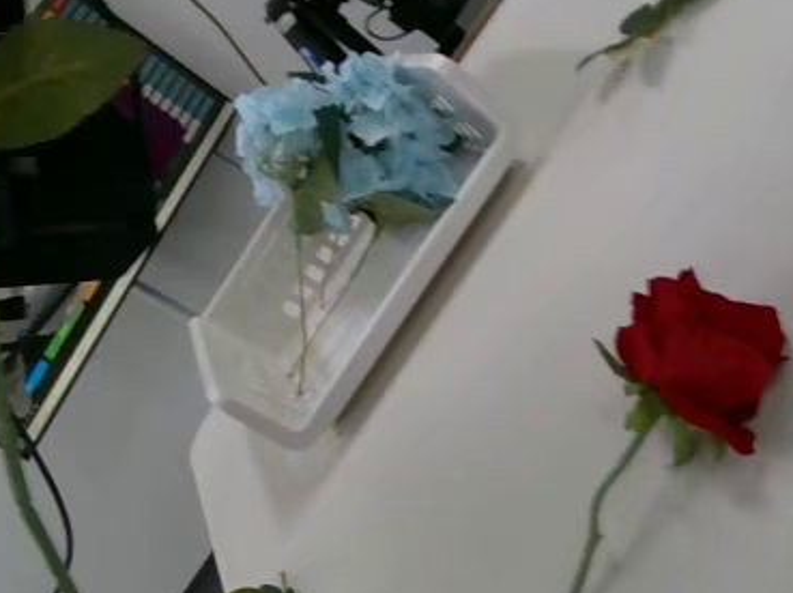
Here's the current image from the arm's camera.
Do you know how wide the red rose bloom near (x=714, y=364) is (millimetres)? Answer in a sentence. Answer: To grasp the red rose bloom near (x=714, y=364), the gripper must open about 65 millimetres.
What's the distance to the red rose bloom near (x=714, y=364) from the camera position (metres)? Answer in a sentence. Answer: From where the picture was taken, the red rose bloom near (x=714, y=364) is about 0.385 metres away.
